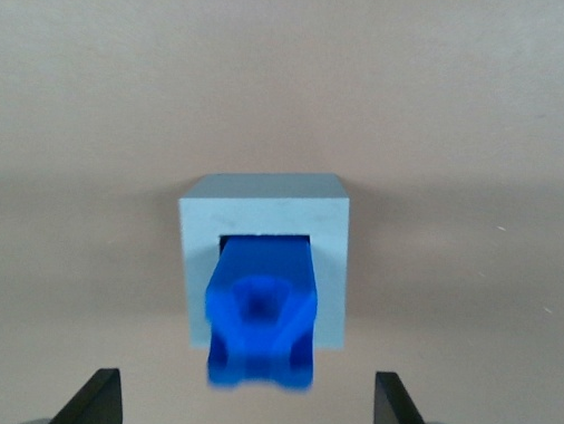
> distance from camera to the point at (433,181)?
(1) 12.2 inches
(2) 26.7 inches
(1)
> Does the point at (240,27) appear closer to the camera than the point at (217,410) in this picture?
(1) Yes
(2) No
(1)
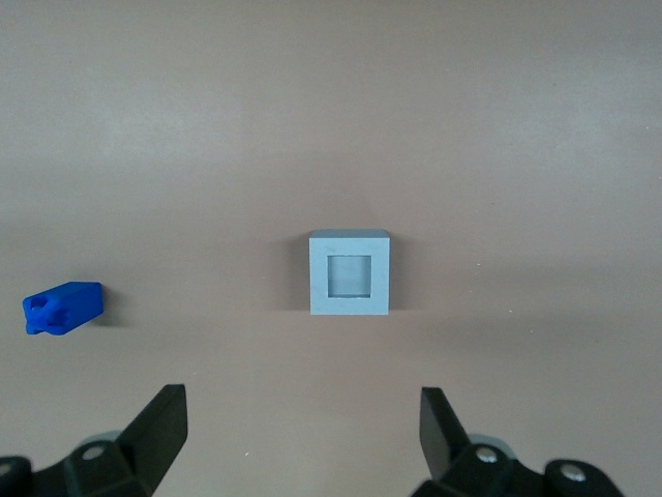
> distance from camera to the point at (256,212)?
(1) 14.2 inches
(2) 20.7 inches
(2)
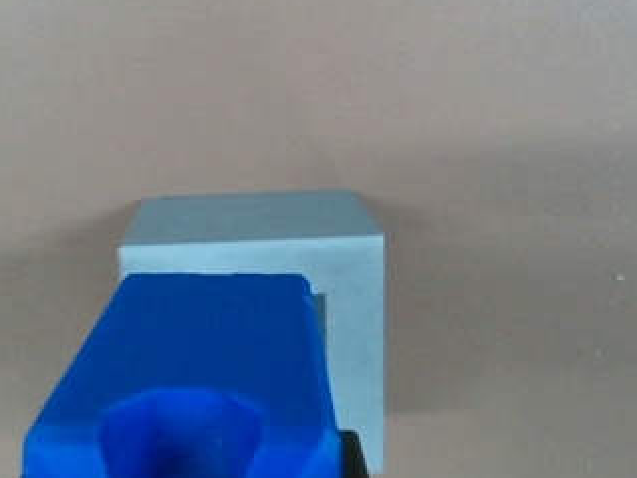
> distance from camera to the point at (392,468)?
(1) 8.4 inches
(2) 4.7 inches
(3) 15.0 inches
(3)
